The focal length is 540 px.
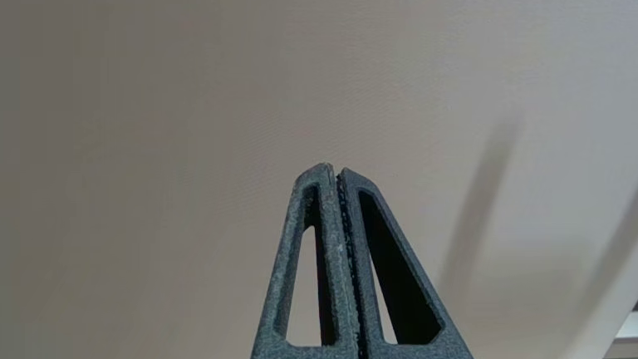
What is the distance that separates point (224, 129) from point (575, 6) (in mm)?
285

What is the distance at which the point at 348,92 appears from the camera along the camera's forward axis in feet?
1.449

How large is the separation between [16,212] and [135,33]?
0.219 metres

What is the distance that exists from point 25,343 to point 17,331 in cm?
2.3

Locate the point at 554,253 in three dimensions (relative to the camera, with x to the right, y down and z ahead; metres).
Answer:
(0.251, 0.080, 0.588)

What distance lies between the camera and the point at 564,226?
56.4 centimetres

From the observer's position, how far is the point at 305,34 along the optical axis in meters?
0.408

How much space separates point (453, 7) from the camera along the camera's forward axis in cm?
40.8

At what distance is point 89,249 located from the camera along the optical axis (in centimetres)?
51.7

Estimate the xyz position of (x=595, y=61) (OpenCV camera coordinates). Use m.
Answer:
(0.220, -0.094, 0.448)

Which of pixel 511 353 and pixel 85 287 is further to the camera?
pixel 511 353

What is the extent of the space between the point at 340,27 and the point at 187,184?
0.193 metres

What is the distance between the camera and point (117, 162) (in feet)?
1.504

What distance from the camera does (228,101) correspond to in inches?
17.13

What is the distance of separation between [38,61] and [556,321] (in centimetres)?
62.7

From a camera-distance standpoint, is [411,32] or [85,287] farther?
[85,287]

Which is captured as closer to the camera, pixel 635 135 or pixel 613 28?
pixel 613 28

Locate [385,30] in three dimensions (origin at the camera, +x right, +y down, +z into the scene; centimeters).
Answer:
(4.9, -11.1, 41.3)

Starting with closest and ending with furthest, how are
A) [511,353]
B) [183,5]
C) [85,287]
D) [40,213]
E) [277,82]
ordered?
[183,5], [277,82], [40,213], [85,287], [511,353]

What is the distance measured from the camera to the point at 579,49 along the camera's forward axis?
440mm

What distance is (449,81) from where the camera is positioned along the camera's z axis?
0.445 m

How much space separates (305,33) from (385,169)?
0.493ft

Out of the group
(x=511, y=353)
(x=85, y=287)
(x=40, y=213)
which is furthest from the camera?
(x=511, y=353)
